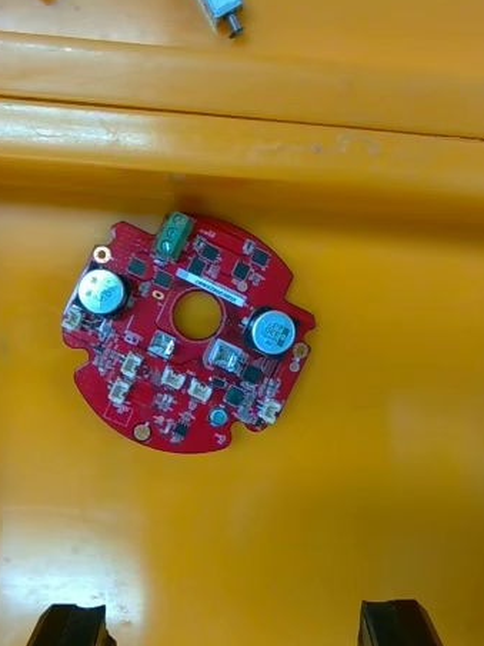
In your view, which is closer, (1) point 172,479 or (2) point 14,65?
(2) point 14,65

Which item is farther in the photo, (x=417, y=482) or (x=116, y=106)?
(x=417, y=482)

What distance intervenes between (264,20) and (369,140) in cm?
8.4

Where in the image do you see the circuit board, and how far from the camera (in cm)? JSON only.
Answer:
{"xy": [174, 372], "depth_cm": 21.3}

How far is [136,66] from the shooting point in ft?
0.48

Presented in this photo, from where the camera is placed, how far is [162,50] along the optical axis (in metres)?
0.15

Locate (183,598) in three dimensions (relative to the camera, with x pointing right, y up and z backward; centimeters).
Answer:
(-2.6, -12.2, -24.1)

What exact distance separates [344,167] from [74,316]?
110 mm

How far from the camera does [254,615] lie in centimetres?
24.4

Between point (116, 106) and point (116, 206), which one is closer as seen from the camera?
point (116, 106)

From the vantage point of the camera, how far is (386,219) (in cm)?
21.7

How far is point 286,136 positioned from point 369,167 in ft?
0.08

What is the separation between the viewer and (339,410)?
229mm

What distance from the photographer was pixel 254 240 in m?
0.21

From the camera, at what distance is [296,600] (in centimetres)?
24.4

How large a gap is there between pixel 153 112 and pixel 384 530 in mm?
192

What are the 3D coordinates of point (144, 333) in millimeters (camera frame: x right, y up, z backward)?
(-37, -4, -213)

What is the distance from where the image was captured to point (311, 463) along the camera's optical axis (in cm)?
23.3
